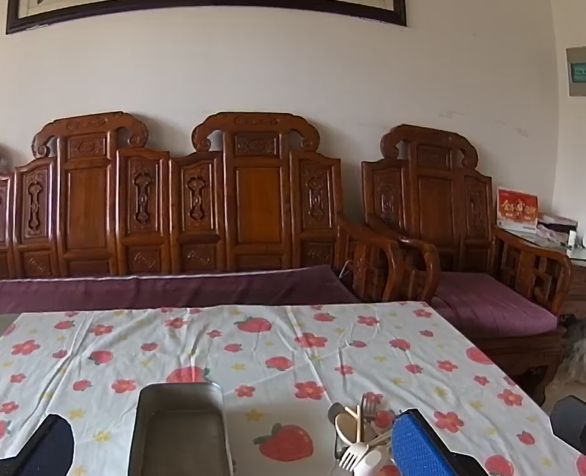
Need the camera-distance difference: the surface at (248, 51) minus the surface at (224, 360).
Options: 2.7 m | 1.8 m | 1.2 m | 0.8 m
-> 0.8 m
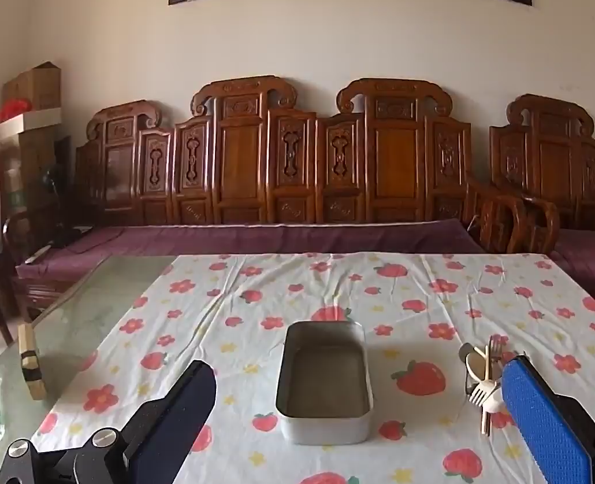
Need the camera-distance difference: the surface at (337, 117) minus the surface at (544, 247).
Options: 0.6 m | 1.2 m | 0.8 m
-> 0.6 m
